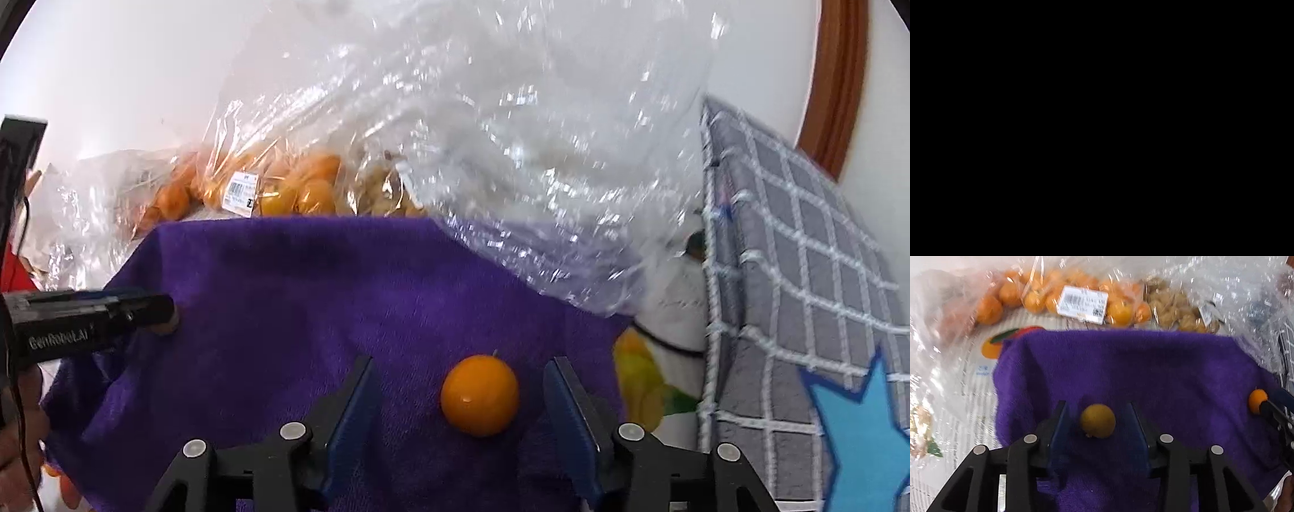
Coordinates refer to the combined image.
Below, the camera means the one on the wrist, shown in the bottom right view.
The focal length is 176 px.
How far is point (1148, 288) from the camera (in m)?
0.224
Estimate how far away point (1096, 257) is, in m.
0.200
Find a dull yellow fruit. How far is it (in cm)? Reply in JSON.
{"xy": [1097, 420], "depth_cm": 12.1}
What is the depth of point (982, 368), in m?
0.161
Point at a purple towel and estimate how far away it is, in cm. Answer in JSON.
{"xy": [1158, 368], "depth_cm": 18.0}
